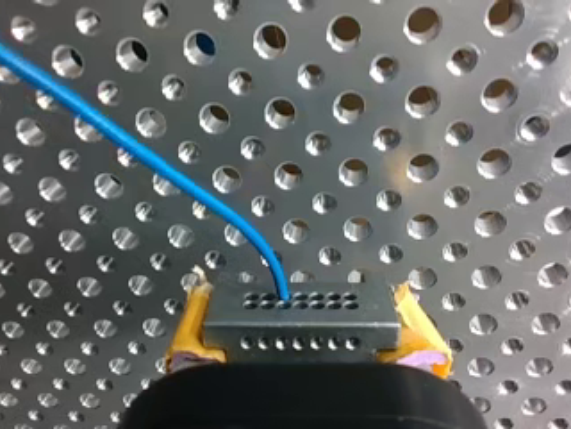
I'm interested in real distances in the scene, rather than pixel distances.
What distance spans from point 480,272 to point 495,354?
0.112ft

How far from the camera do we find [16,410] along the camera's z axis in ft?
0.795

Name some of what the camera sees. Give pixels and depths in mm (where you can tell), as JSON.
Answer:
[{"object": "connector", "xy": [302, 313], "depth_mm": 111}, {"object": "blue cable", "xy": [115, 134]}]

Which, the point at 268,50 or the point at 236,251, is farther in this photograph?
the point at 236,251

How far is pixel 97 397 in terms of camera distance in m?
0.231

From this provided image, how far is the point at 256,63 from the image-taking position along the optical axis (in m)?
0.151

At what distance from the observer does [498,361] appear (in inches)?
7.55

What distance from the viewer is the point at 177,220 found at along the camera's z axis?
181mm

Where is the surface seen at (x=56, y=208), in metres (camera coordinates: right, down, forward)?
(-0.078, -0.002, 0.185)

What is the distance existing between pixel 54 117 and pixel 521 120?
0.452 feet

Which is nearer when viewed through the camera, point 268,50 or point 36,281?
point 268,50

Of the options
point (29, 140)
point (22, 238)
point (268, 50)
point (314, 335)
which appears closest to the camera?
point (314, 335)

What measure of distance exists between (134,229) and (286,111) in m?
0.066

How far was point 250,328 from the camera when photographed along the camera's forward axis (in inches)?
4.30

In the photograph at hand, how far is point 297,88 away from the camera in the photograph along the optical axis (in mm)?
153

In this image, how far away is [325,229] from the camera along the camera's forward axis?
175mm

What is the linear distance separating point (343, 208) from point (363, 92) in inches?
1.47

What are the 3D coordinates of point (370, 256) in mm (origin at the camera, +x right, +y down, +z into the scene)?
(28, 14, 177)
